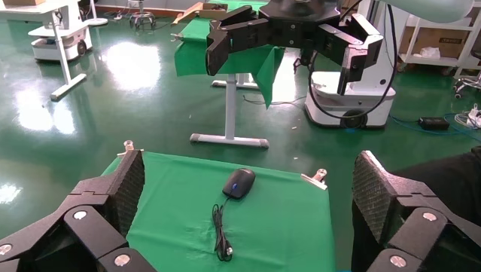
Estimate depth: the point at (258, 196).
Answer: 0.79 m
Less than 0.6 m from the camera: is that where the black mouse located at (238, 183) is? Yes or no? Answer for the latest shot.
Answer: no
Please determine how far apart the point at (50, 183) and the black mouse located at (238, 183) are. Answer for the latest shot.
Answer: 1.33 m
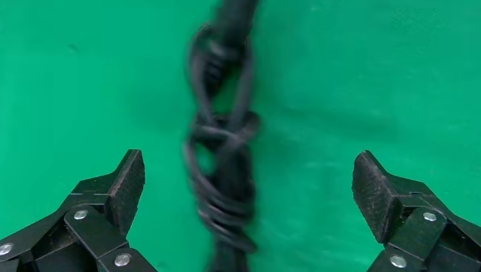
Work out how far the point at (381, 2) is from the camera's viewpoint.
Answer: 0.19 m
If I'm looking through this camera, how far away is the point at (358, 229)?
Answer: 0.21 m
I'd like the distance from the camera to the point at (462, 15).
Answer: 0.19 m
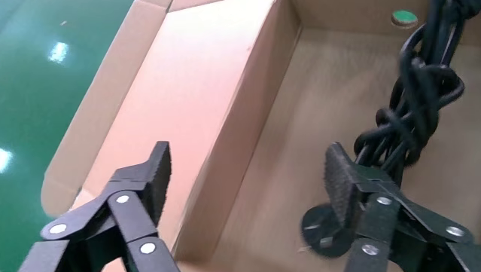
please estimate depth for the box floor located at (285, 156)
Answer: 0.26 m
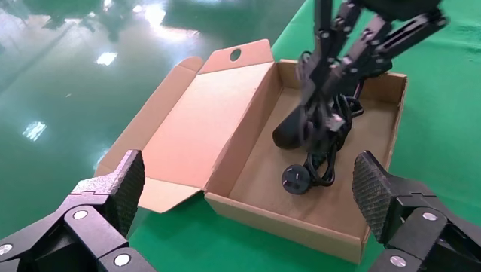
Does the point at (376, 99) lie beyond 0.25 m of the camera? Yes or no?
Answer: yes
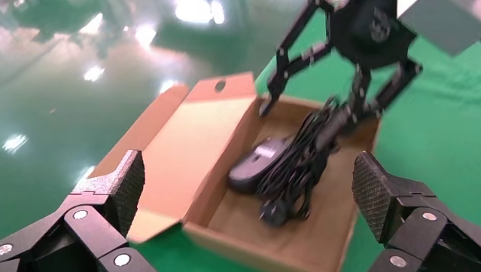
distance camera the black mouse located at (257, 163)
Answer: 0.43 m
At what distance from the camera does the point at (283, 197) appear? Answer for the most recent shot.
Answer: 0.39 m
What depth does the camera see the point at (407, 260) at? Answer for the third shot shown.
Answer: 0.11 m
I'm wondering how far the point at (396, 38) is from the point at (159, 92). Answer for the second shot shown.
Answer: 0.14 m
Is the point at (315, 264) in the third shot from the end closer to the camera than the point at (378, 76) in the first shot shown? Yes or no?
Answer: yes
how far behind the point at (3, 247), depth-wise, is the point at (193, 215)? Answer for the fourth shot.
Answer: 0.32 m
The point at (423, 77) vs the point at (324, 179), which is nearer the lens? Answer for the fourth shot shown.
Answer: the point at (324, 179)
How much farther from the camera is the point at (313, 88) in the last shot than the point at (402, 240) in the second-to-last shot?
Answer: 0.47 m
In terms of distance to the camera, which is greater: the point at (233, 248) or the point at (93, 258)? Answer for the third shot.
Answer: the point at (233, 248)
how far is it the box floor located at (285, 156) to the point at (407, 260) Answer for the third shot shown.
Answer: 0.16 m
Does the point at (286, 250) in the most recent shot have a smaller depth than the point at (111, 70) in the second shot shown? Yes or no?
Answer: no
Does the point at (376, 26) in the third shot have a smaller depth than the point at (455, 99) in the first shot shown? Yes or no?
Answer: yes
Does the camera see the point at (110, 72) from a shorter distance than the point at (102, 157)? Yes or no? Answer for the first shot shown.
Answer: no
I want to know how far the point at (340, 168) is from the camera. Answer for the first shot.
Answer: 1.95 m
